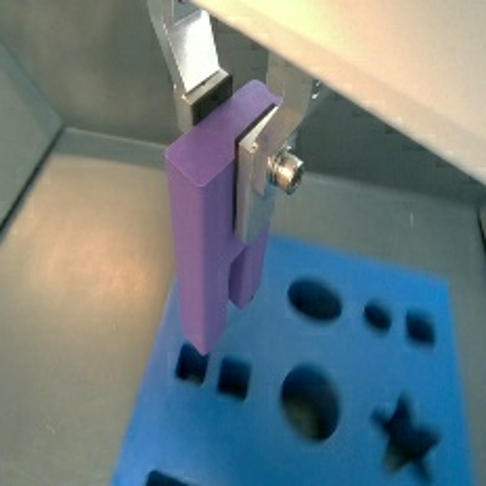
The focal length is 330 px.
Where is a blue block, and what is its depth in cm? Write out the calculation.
Pixel: (329, 405)
Opposite edges: (141, 386), (459, 386)
Span in the image = 459 - 141 = 318 px
Physical span ≈ 23.7 cm
Distance = focal length · physical span / span in the image = 330 · 23.7 / 318 = 24.6 cm
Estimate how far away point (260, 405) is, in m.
0.24
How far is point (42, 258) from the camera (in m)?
0.36
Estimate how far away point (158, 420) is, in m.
0.23
